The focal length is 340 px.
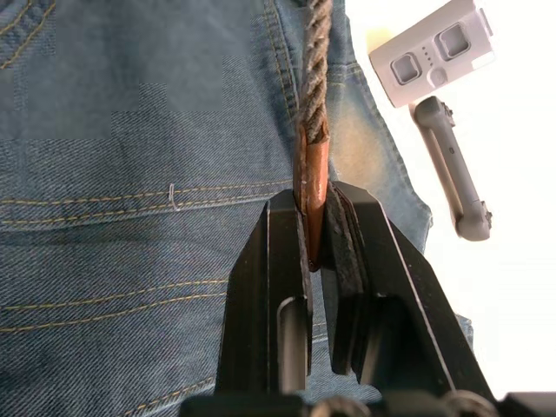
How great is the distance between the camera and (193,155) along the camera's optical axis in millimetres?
167

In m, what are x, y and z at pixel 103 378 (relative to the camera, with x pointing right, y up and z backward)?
(-0.055, -0.054, -0.105)

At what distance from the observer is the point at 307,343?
0.064 m

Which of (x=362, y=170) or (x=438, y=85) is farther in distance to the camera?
(x=438, y=85)

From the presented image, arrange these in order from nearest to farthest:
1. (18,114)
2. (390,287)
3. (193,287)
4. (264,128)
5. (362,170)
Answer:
(390,287)
(18,114)
(193,287)
(264,128)
(362,170)

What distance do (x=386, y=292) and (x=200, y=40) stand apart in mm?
194

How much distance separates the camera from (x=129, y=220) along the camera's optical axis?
0.427 feet

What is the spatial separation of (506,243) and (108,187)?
57.8 cm

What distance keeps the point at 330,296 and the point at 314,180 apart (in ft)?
0.086

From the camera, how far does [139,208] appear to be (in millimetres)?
135

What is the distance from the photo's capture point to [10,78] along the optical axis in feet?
0.379

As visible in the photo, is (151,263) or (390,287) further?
(151,263)

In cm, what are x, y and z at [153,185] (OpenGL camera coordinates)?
(-5.3, 0.8, -14.3)

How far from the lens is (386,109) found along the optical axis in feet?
1.383

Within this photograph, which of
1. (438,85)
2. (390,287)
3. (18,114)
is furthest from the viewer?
(438,85)

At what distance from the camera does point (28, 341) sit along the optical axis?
96 millimetres

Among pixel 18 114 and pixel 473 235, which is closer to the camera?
pixel 18 114

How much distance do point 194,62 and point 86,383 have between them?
163 mm

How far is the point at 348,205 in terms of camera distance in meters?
0.077

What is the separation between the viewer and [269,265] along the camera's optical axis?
0.065 m

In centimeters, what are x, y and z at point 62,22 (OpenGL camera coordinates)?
(-9.0, 7.5, -13.8)

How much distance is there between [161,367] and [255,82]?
0.179 meters

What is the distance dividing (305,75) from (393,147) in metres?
0.328
